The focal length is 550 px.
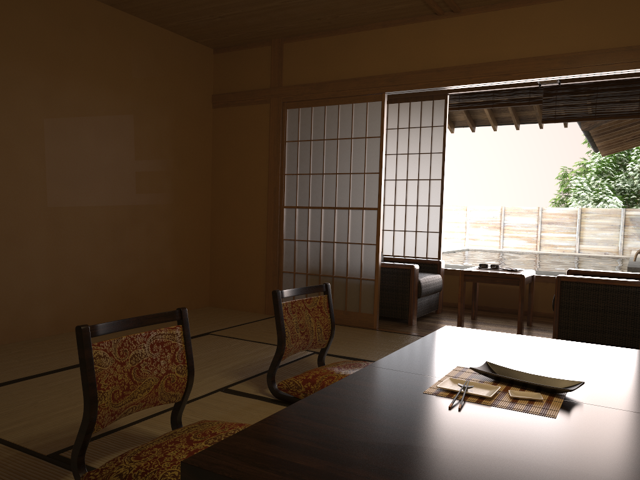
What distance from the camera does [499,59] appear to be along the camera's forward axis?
4.03 meters

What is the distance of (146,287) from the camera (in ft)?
15.7

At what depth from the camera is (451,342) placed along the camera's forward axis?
255 centimetres

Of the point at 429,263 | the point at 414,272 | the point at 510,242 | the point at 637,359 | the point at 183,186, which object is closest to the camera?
the point at 637,359

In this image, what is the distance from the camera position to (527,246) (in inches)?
447

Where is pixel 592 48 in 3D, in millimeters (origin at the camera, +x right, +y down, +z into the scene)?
(1834, -1363, 3726)

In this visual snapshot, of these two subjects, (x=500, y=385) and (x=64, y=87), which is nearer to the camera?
(x=500, y=385)

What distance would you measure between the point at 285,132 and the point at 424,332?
7.03 ft

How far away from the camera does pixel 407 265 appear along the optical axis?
15.8 ft

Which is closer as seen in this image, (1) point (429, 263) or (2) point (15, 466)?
(2) point (15, 466)

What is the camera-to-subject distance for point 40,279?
3919 millimetres

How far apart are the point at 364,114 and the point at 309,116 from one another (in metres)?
0.94

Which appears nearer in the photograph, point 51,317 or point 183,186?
point 51,317

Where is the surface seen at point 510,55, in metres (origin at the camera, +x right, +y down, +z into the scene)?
(1.37, -1.40, 3.99)

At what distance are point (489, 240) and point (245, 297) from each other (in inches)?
307

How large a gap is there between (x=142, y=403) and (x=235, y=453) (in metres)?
0.84

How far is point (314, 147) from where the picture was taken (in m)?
8.73

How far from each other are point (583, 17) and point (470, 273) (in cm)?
209

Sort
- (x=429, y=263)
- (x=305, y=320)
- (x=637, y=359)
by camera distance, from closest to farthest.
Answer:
(x=637, y=359), (x=305, y=320), (x=429, y=263)

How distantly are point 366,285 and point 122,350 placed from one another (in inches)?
228

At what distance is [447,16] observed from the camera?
165 inches

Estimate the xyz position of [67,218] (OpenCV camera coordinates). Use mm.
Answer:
(-1856, -240, 4079)

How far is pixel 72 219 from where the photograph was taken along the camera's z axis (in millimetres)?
4113
